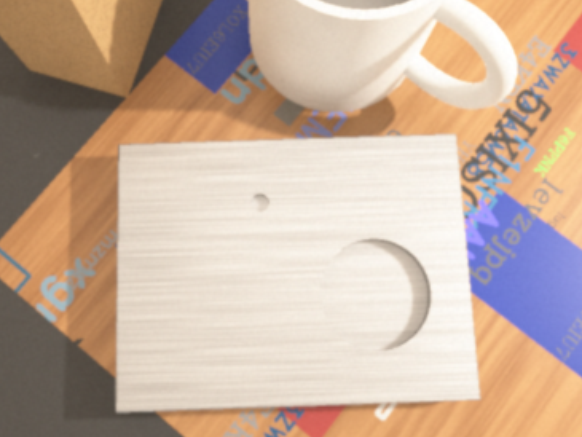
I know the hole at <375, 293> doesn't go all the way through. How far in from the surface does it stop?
About 6 mm.
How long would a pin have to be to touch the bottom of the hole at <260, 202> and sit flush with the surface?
About 3 mm.
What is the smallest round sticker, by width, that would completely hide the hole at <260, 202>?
About 7 mm.
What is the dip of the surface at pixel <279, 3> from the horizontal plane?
About 90 degrees.
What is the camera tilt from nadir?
About 10 degrees.
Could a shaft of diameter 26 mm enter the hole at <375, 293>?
Yes.
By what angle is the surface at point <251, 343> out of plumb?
About 90 degrees.
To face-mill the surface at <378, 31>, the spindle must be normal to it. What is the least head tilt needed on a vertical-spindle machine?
About 90 degrees.
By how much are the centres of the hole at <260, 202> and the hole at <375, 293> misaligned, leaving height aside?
About 57 mm.
